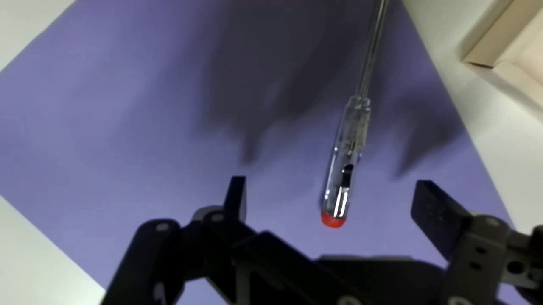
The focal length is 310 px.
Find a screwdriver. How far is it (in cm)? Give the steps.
Pixel: (356, 123)
Edges: (344, 110), (370, 116)
Size in the image = sqrt((370 - 344)^2 + (116 - 110)^2) = 27 px
Real size: about 1.4 cm
Depth = focal length * real size / size in the image = 310 * 1.4 / 27 = 16.1 cm
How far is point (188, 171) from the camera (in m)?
0.190
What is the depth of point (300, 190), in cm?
19.3
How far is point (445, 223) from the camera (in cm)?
13.1
